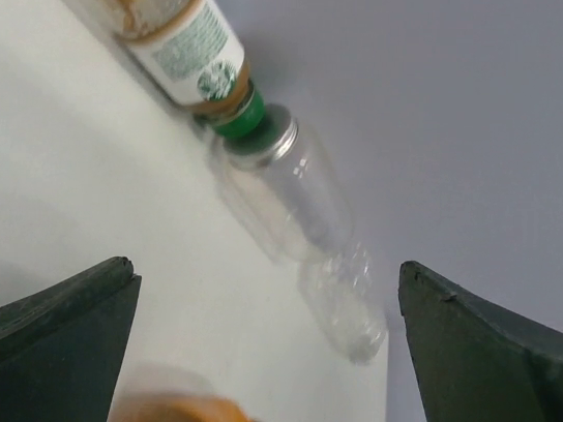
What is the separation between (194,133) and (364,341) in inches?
15.08

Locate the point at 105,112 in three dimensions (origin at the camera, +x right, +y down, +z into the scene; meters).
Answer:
(-0.091, -0.051, 0.232)

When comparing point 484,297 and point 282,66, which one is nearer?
point 282,66

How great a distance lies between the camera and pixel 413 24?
0.806ft

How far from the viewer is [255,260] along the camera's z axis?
36.4cm

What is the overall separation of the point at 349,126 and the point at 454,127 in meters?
0.073

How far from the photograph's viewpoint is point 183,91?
0.255m

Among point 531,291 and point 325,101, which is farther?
point 531,291

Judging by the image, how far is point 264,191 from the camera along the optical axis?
328 millimetres

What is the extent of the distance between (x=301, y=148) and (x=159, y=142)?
9.8cm

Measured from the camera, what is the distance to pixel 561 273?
1.603 ft

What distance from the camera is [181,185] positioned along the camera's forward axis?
11.23 inches

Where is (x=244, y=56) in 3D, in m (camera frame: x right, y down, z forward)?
(-0.022, -0.091, 0.266)

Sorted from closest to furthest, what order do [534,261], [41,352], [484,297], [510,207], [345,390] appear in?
[41,352], [510,207], [534,261], [345,390], [484,297]

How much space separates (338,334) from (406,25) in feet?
1.167

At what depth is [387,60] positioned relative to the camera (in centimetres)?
27.0

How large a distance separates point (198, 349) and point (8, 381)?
21.5cm

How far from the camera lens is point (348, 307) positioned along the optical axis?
510 millimetres

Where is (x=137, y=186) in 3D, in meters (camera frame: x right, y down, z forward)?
(-0.080, -0.014, 0.249)

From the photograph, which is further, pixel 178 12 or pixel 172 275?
pixel 172 275

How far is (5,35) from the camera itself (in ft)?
0.609

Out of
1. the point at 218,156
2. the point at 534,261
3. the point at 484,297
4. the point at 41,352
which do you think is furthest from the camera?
the point at 484,297

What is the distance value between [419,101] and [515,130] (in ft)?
0.236
